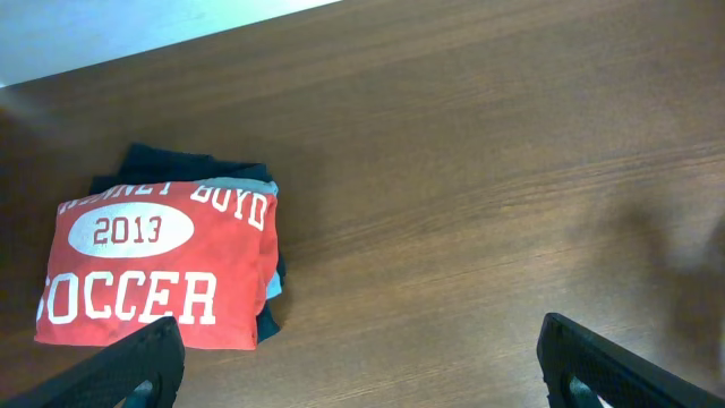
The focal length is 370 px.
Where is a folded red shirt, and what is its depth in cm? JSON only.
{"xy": [153, 266], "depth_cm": 38.0}
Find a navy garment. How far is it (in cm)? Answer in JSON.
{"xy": [170, 158], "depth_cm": 54.5}
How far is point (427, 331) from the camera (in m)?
0.452
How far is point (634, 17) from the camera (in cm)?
55.5
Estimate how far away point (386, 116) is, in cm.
54.4
